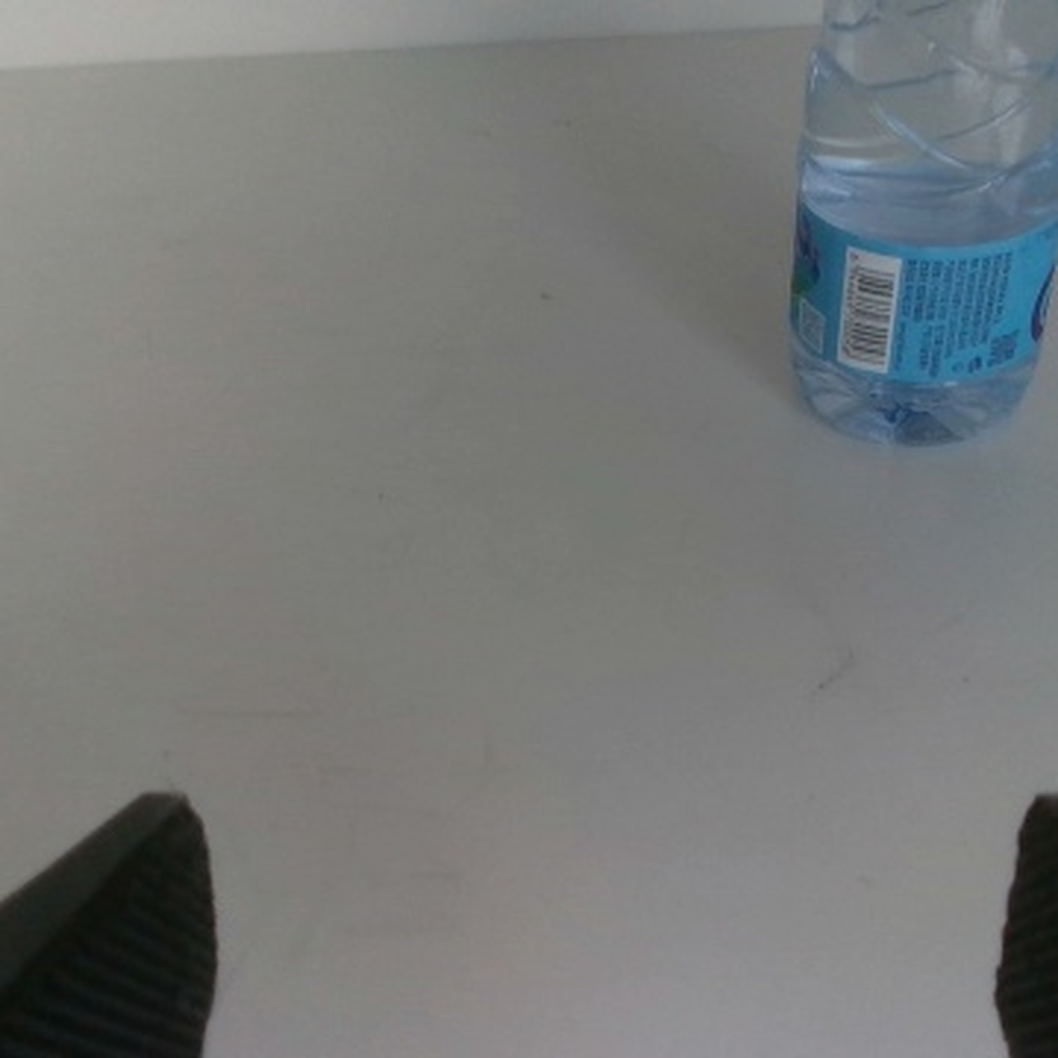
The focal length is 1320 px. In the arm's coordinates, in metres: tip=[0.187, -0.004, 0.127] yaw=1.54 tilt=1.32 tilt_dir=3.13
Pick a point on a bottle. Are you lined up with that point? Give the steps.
Bottle: pixel (941, 119)
Where the gripper would land if lowered straight down: below the picture
Gap right in the picture ≈ 0.083 m
Gap up in the picture ≈ 0.221 m
Picture right, in the arm's axes = (cos(yaw), sin(yaw)) = (cos(1.54), sin(1.54)) = (0.031, 1.000)
Picture up, in the arm's axes = (-sin(yaw), cos(yaw)) = (-1.000, 0.031)
Move = gap right × picture right + gap up × picture up = 0.083 × (0.031, 1.000) + 0.221 × (-1.000, 0.031) = (-0.218, 0.090) m
Target = tip + move = (0.187, -0.004) + (-0.218, 0.090) = (-0.031, 0.086) m
Length of the move = √((-0.218)² + 0.090²) = 0.236 m
Lined up (within 0.02 m)? 0.236 ≥ 0.02, so no
